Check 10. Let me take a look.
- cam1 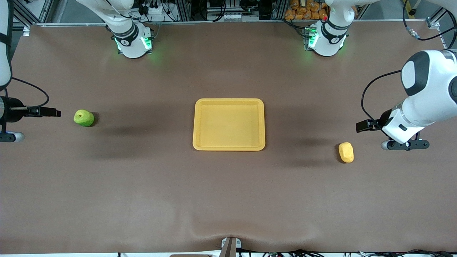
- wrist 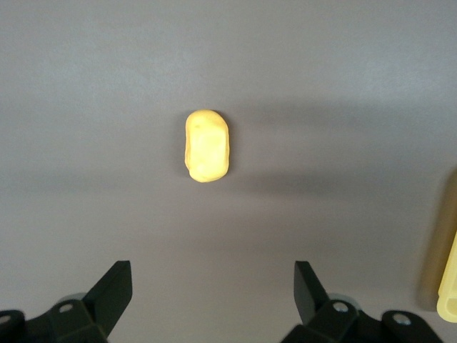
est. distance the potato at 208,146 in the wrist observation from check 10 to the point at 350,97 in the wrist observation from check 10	19.3 cm.
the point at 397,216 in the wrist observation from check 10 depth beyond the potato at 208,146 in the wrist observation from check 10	7.8 cm.
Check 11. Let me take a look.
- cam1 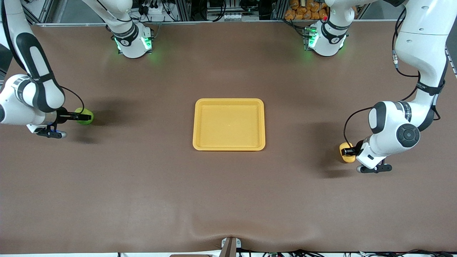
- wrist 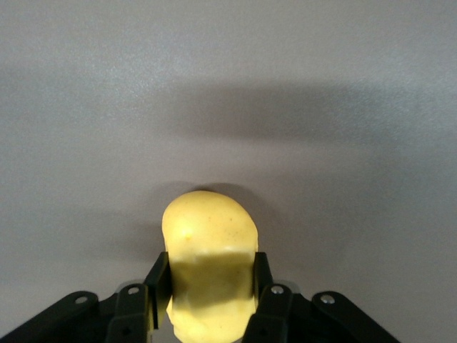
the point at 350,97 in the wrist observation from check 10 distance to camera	35.0 cm.
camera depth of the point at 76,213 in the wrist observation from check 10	39.7 cm.
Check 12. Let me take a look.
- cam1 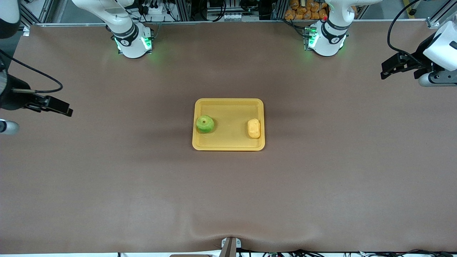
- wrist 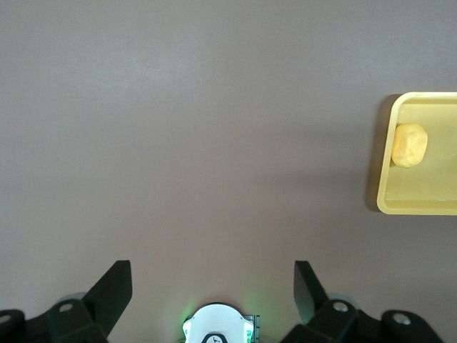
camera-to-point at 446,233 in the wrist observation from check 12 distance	62.8 cm.
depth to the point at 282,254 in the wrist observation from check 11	17.0 cm.
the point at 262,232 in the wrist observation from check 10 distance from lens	40.3 cm.
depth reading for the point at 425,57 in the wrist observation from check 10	33.6 cm.
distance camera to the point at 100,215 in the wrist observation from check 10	39.8 cm.
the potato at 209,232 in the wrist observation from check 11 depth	12.9 cm.
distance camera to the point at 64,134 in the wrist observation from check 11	15.0 cm.
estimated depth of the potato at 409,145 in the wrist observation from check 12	53.7 cm.
